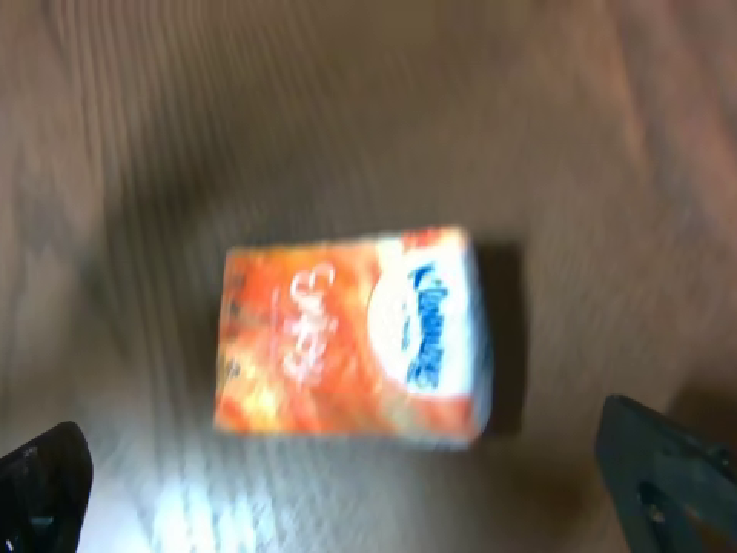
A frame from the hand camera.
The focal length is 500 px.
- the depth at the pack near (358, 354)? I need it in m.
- approximately 0.128 m
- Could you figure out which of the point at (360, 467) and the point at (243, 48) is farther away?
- the point at (243, 48)
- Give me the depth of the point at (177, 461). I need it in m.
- approximately 0.168 m
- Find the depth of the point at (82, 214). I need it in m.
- approximately 0.204 m
